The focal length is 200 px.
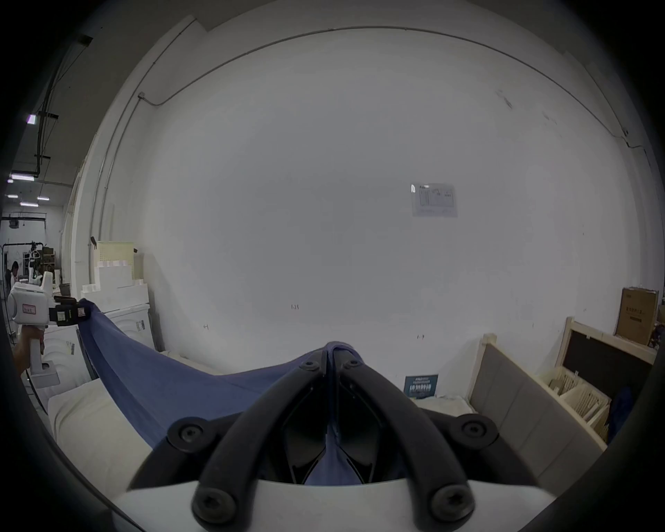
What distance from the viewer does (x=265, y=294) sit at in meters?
0.97

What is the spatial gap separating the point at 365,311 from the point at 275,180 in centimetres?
79.6

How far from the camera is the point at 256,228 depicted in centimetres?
96.7

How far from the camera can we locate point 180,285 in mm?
1106

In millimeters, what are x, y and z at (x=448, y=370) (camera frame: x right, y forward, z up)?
(584, 798, -527)

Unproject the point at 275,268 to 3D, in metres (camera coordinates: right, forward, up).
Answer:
(-0.287, 0.952, -0.012)

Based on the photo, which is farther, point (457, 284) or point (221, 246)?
point (221, 246)

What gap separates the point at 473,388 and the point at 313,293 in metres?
0.93

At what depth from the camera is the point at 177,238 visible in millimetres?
1102

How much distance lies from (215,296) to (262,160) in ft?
2.74

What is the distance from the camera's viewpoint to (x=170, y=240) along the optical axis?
1121 mm

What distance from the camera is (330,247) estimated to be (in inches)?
35.34

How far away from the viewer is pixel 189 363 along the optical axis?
3.155ft

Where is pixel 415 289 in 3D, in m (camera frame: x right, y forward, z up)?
(0.369, 0.831, -0.101)

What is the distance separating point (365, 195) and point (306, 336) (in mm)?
734

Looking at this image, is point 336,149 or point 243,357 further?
point 243,357

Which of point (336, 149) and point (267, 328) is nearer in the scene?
point (336, 149)

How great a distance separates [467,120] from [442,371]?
53.66 inches

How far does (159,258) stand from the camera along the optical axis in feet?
3.82

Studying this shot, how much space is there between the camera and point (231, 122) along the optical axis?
991 millimetres

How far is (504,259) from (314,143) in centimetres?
113.8

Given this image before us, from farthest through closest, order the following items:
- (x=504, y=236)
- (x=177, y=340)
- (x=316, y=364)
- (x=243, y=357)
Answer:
1. (x=177, y=340)
2. (x=243, y=357)
3. (x=504, y=236)
4. (x=316, y=364)

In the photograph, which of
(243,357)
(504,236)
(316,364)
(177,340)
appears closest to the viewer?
(316,364)
